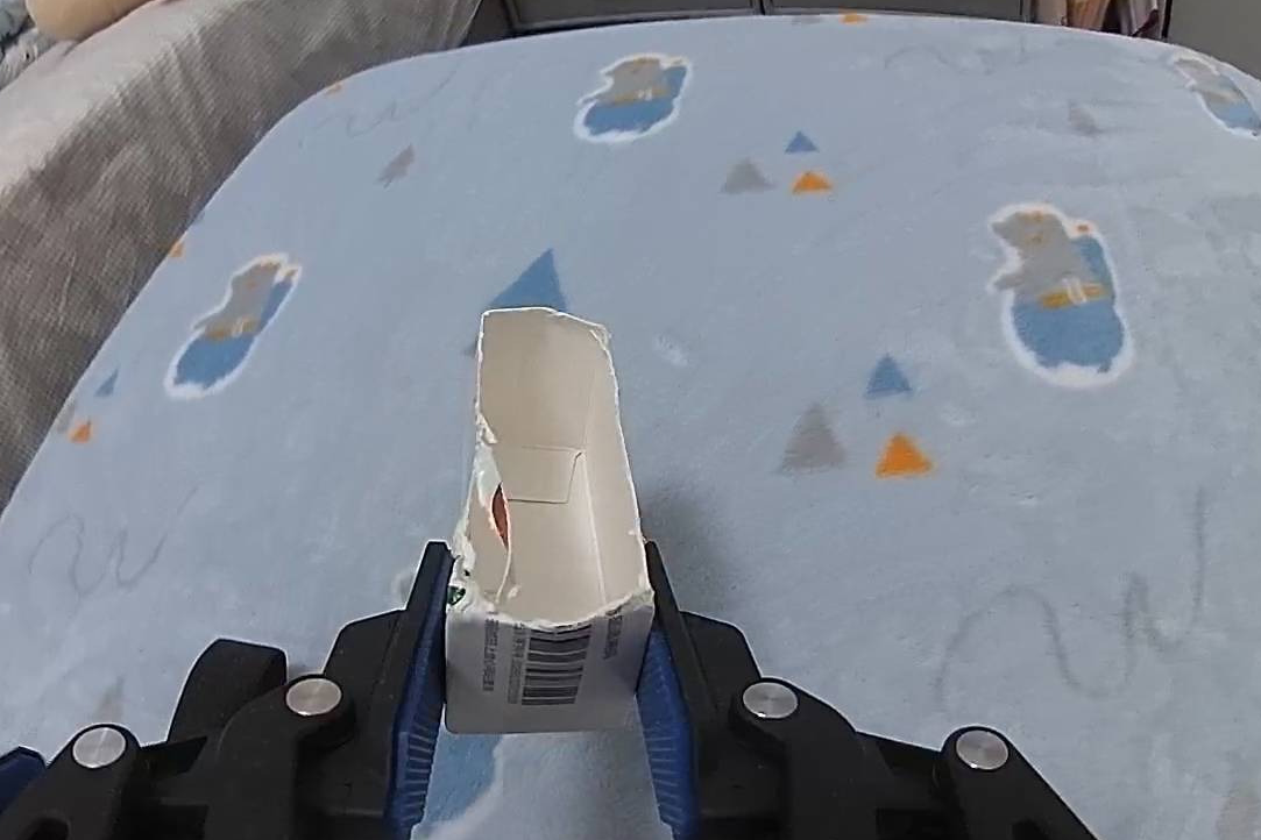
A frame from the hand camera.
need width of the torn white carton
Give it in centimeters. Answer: Approximately 2.6 cm
